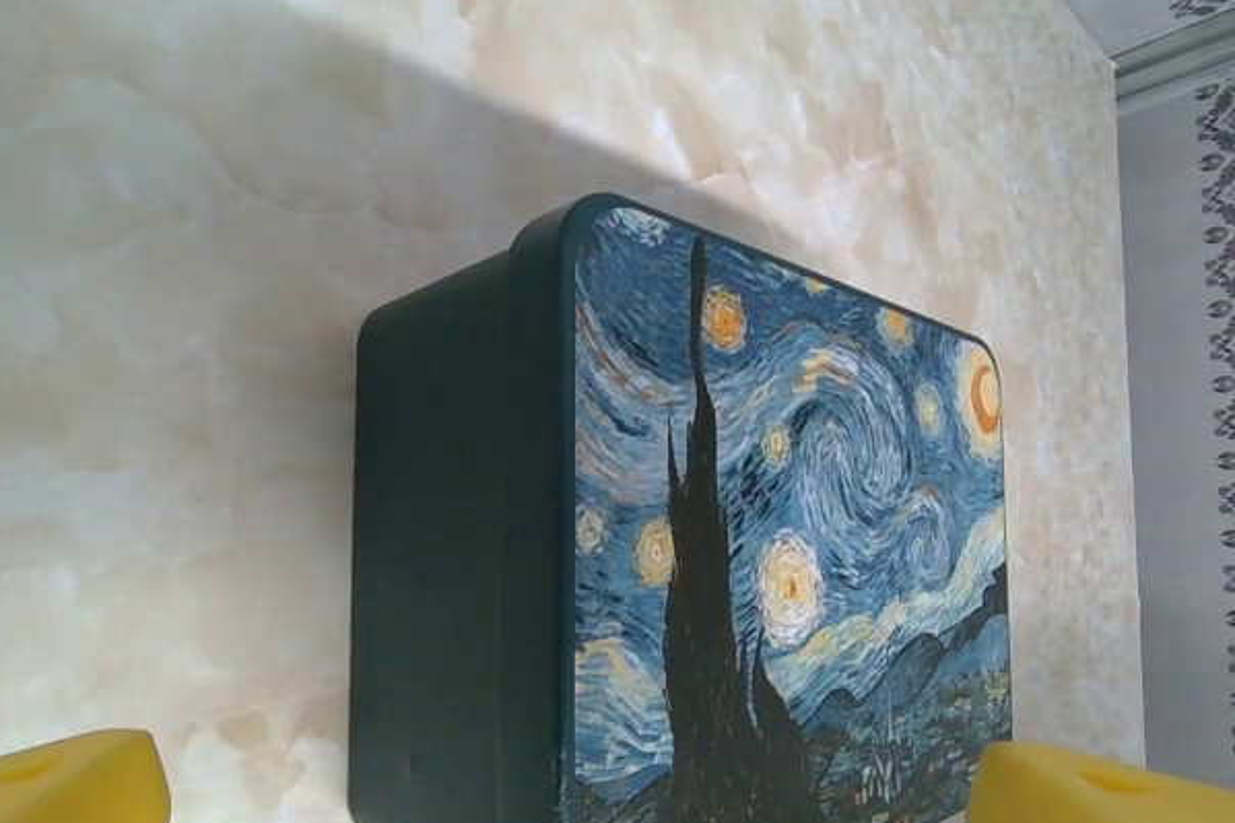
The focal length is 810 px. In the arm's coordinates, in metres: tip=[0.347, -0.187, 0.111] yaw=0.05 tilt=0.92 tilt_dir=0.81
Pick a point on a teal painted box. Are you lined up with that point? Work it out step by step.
Teal painted box: pixel (782, 599)
Spot straight below the gripper: (241, 691)
Offset right in the image ≈ 0.076 m
Offset up in the image ≈ 0.020 m
Image right, in the arm's axes = (cos(yaw), sin(yaw)) = (cos(0.05), sin(0.05)) = (0.999, 0.050)
Image up, in the arm's axes = (-sin(yaw), cos(yaw)) = (-0.050, 0.999)
Move = offset right × image right + offset up × image up = 0.076 × (0.999, 0.050) + 0.020 × (-0.050, 0.999) = (0.075, 0.024) m
Target = tip + move = (0.347, -0.187) + (0.075, 0.024) = (0.422, -0.163) m
Distance to move = √(0.075² + 0.024²) = 0.079 m
Lined up (within 0.02 m)? 0.079 ≥ 0.02, so no
